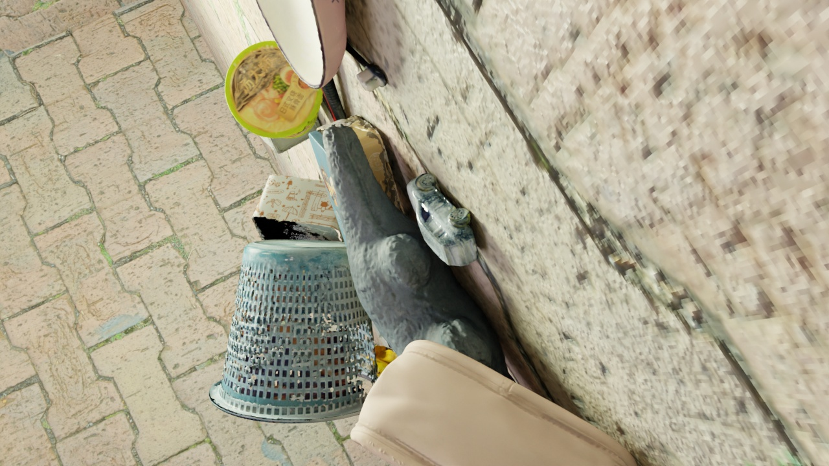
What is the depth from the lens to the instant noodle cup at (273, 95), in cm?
74.0
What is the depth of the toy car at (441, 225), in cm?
47.0
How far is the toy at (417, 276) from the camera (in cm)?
54.0
